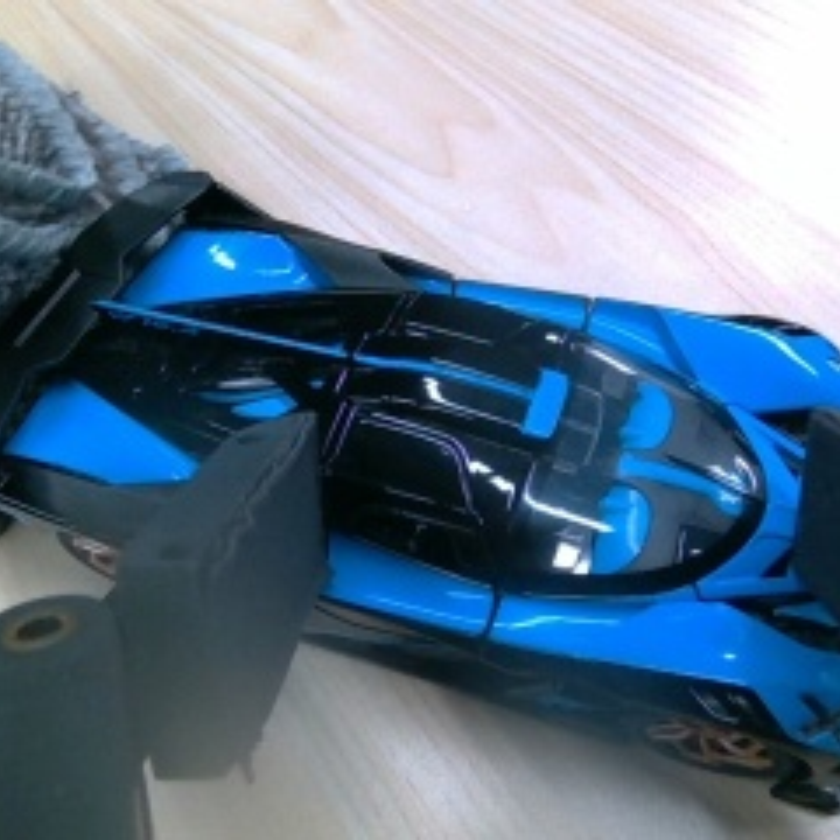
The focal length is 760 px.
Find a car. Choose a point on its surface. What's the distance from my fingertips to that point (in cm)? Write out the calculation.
Where the fingertips would meet: pixel (552, 463), depth ~ 11.2 cm
Car: pixel (561, 435), depth ~ 10.4 cm
Forward = object depth - fingertip depth = 10.4 - 11.2 = -0.8 cm
Right of the fingertips ~ 0.1 cm
Down from the fingertips ~ -0.4 cm
Total distance = sqrt(forward**2 + right**2 + down**2) = sqrt((-0.8)**2 + 0.1**2 + (-0.4)**2) = 0.9 cm
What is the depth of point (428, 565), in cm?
10.1
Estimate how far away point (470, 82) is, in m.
0.215
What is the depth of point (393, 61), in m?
0.224
